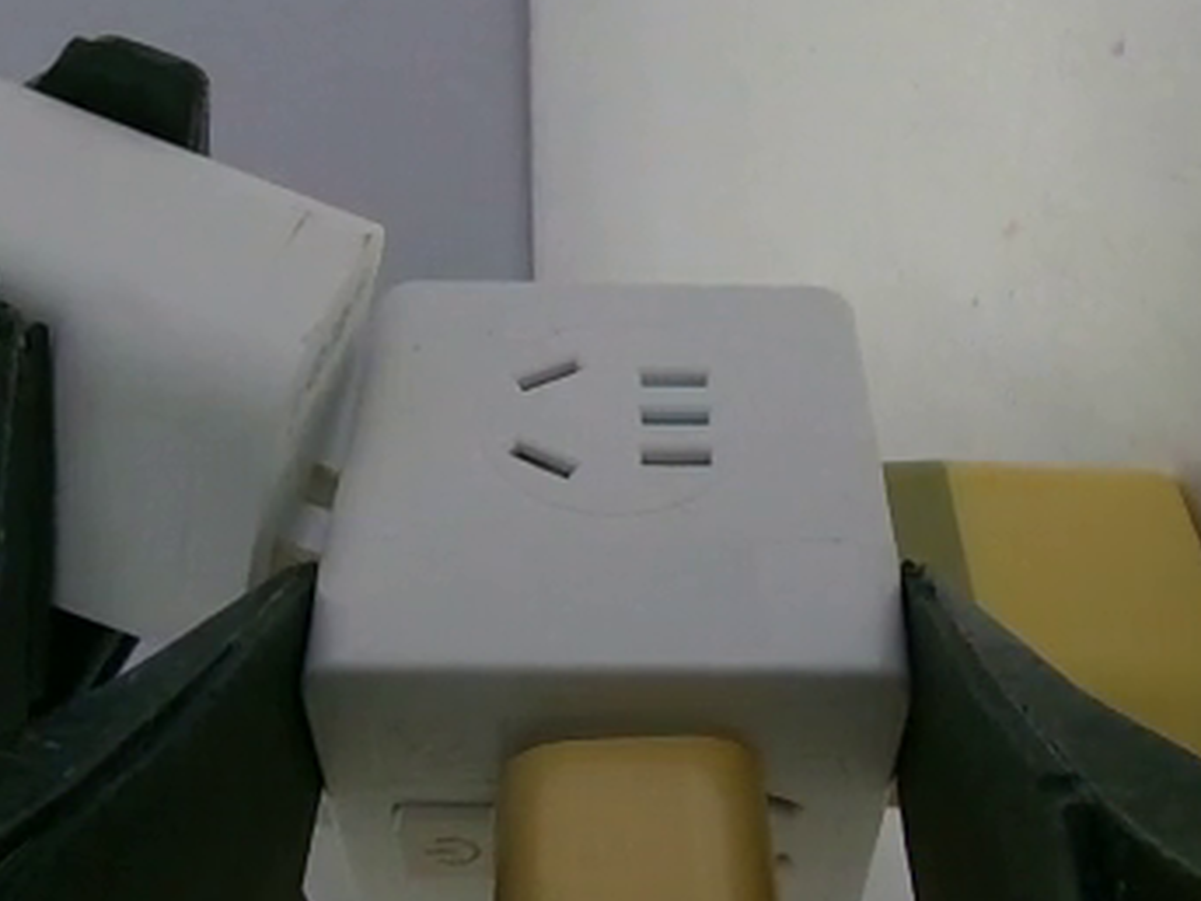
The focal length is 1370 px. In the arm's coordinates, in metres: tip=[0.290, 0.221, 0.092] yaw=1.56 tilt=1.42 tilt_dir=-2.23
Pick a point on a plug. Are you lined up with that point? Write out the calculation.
Plug: at (605, 651)
Spot straight below the gripper: (611, 596)
Offset right in the image ≈ 0.026 m
Offset up in the image ≈ 0.004 m
Image right, in the arm's axes = (cos(yaw), sin(yaw)) = (cos(1.56), sin(1.56)) = (0.011, 1.000)
Image up, in the arm's axes = (-sin(yaw), cos(yaw)) = (-1.000, 0.011)
Move = offset right × image right + offset up × image up = 0.026 × (0.011, 1.000) + 0.004 × (-1.000, 0.011) = (-0.004, 0.026) m
New position = tip + move = (0.290, 0.221) + (-0.004, 0.026) = (0.286, 0.247) m
Distance to move = √((-0.004)² + 0.026²) = 0.026 m
Lined up (within 0.02 m)? 0.026 ≥ 0.02, so no
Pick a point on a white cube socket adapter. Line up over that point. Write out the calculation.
White cube socket adapter: at (612, 522)
Spot straight below the gripper: (611, 596)
Offset right in the image ≈ 0.013 m
Offset up in the image ≈ 0.012 m
Image right, in the arm's axes = (cos(yaw), sin(yaw)) = (cos(1.56), sin(1.56)) = (0.011, 1.000)
Image up, in the arm's axes = (-sin(yaw), cos(yaw)) = (-1.000, 0.011)
Move = offset right × image right + offset up × image up = 0.013 × (0.011, 1.000) + 0.012 × (-1.000, 0.011) = (-0.012, 0.013) m
New position = tip + move = (0.290, 0.221) + (-0.012, 0.013) = (0.278, 0.234) m
Distance to move = √((-0.012)² + 0.013²) = 0.018 m
Already lined up (within 0.02 m)? 0.018 < 0.02, so yes
